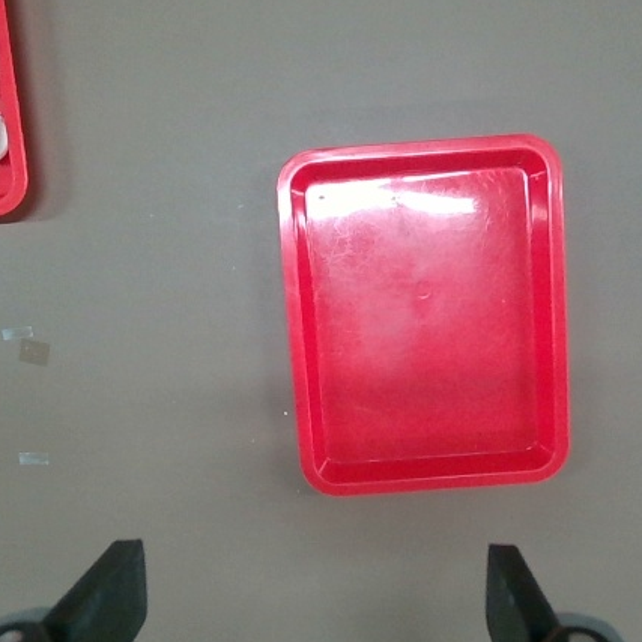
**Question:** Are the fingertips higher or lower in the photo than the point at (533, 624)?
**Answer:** higher

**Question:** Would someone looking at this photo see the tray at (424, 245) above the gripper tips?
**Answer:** yes

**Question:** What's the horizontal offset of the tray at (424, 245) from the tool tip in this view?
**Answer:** right 7.8cm

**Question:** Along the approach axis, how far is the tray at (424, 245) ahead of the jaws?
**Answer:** ~42.2cm

